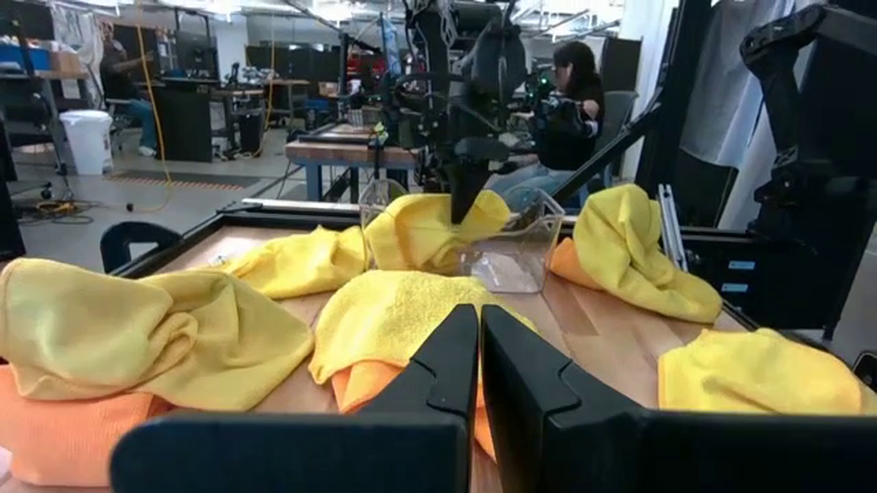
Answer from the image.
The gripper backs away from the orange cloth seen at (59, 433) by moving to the right.
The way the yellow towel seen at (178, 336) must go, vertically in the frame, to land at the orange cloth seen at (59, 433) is down.
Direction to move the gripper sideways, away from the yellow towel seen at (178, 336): right.
